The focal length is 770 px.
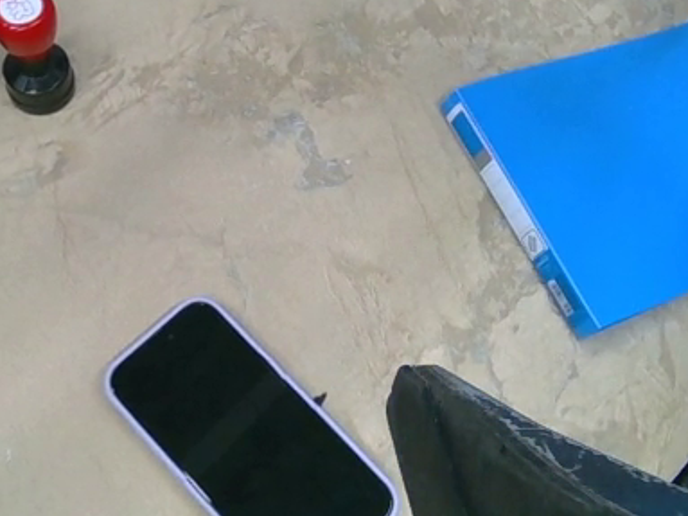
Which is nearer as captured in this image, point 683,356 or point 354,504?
point 354,504

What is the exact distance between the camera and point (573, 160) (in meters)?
0.476

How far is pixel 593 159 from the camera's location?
0.480m

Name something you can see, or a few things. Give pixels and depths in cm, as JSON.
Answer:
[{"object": "flat phone", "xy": [252, 448], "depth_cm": 38.2}]

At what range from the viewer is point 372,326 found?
43.0cm

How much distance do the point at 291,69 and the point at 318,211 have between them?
0.324 feet

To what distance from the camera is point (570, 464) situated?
0.102 meters

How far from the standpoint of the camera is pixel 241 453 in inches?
14.97

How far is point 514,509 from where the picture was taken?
10.7 centimetres

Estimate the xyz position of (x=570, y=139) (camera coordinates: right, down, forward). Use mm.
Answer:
(130, -70, 481)

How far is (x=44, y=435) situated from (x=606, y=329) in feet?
1.015

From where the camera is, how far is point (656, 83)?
51.7 centimetres

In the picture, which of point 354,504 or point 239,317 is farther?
point 239,317

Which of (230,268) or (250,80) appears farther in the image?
(250,80)

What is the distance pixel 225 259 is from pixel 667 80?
0.303 m

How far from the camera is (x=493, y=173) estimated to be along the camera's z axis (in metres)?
0.469

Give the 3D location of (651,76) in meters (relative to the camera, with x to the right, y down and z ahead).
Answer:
(0.188, -0.113, 0.519)

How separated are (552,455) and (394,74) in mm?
416
